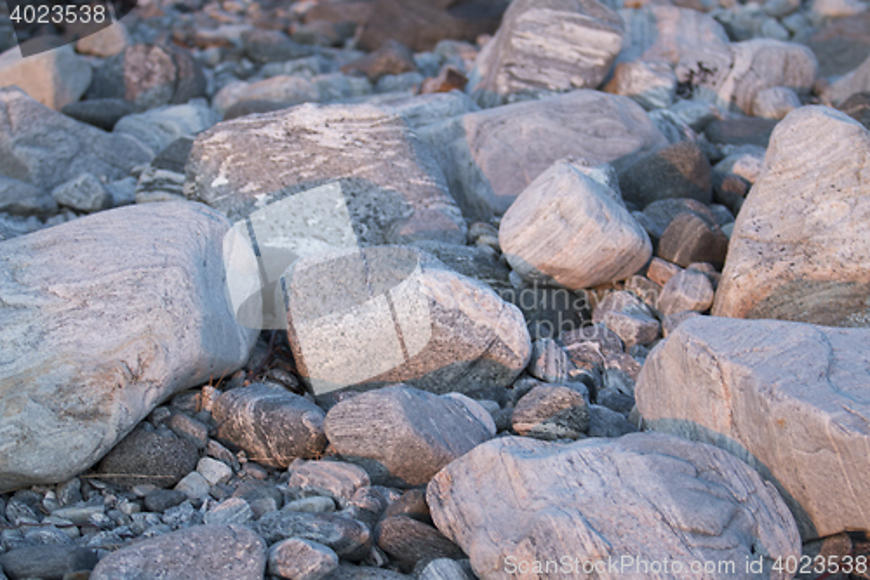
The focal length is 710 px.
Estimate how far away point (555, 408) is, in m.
2.96
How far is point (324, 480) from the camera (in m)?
2.60
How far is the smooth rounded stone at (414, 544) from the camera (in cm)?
228.1
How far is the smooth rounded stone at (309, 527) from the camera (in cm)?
224.4
